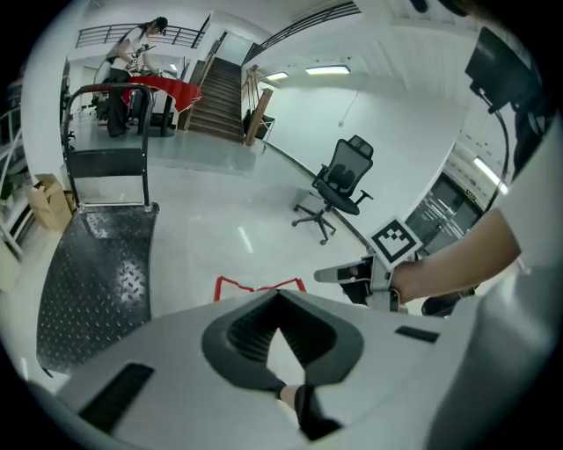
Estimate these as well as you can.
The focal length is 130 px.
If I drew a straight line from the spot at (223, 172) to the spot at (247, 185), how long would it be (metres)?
I'd say 0.267 metres.
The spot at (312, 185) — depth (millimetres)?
Maybe 1413 millimetres.
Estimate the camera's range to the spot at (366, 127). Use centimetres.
Roughly 179.9 centimetres.
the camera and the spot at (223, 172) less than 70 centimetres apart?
no
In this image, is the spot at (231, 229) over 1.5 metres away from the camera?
no
